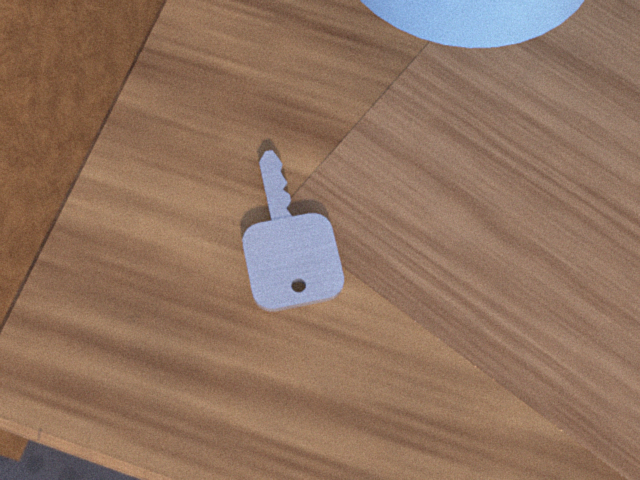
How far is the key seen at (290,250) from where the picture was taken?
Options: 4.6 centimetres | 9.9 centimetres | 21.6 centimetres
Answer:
21.6 centimetres
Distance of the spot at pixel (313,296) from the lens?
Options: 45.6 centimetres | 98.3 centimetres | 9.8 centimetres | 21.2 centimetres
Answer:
21.2 centimetres
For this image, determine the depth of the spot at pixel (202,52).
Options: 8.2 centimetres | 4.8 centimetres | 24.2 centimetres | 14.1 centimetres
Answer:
24.2 centimetres
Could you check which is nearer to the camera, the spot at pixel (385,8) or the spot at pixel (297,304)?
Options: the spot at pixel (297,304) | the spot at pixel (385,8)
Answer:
the spot at pixel (297,304)
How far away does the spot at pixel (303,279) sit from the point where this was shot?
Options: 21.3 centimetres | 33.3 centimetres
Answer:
21.3 centimetres
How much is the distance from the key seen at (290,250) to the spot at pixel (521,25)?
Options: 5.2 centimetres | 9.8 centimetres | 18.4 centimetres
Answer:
9.8 centimetres
